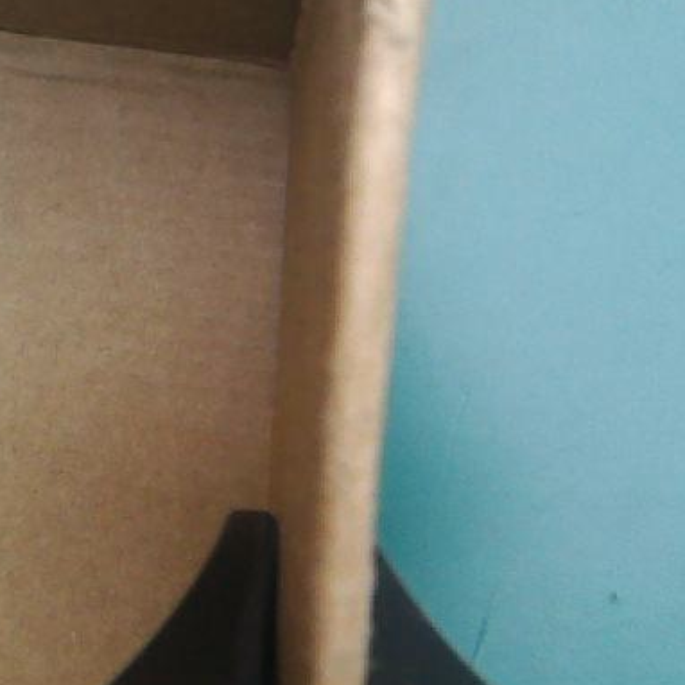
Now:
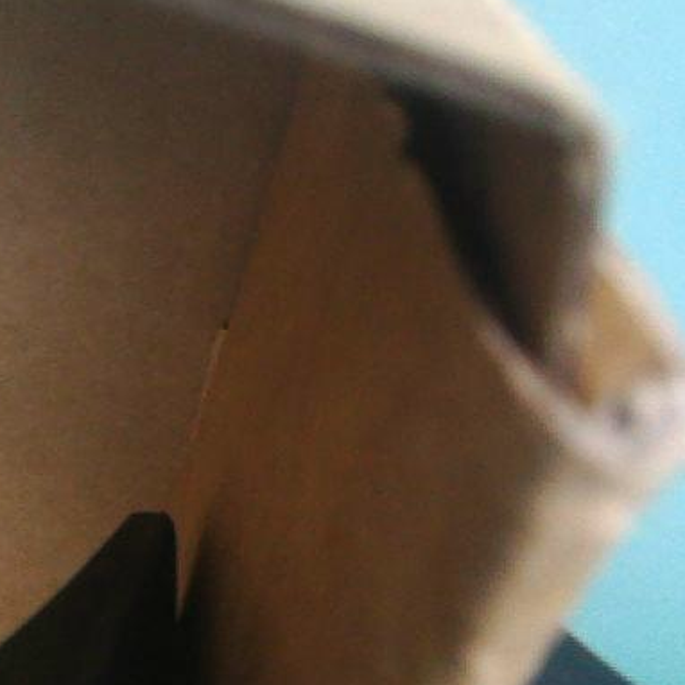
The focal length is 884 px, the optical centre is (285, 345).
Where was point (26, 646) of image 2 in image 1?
on the gripper
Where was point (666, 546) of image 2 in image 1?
out of view
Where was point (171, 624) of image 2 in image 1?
on the gripper
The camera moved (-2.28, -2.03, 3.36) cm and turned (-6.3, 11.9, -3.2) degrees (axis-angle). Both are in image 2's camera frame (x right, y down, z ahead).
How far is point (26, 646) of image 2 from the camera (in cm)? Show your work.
Same point in image 1: it moves with the camera, so can't triangulate
Depth ~ 8.4 cm
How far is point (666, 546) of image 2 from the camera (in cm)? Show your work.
Same point in image 1: out of view, so can't triangulate
Depth ~ 23.7 cm
